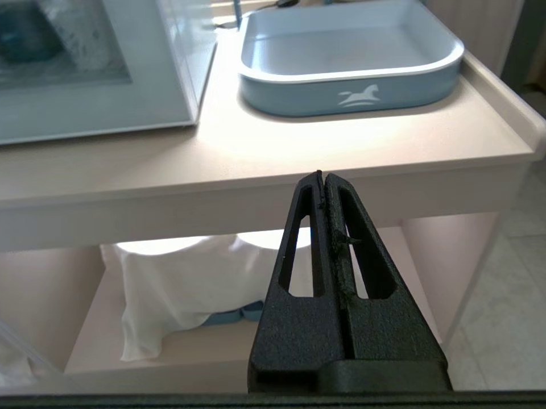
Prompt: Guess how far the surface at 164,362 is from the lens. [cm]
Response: About 79.5 centimetres from the camera.

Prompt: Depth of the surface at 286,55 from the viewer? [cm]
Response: Estimated at 68.1 centimetres.

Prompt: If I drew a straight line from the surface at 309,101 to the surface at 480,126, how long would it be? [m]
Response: That's roughly 0.225 metres.

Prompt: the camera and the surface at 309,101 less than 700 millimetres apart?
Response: yep

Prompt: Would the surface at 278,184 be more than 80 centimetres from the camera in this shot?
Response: nope

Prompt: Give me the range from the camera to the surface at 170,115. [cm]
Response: 49.9 centimetres or so.

